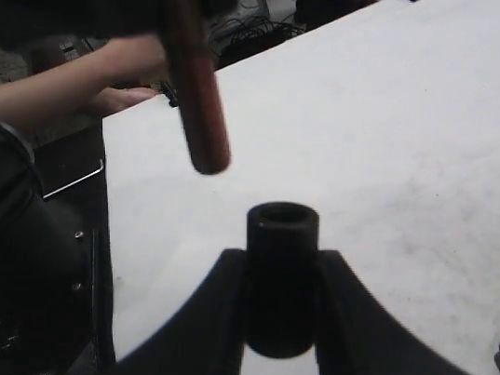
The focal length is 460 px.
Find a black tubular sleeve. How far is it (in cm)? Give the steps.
Location: (282, 234)
Endpoints: (279, 358), (282, 202)
Size in pixels = √((282 - 279)² + (358 - 202)²) = 156 px
Real size ≈ 3.7 cm
Distance = focal length · real size / size in pixels = 460 · 3.7 / 156 = 10.9 cm
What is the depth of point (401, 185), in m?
0.41
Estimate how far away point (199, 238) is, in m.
0.43
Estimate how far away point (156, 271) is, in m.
0.41
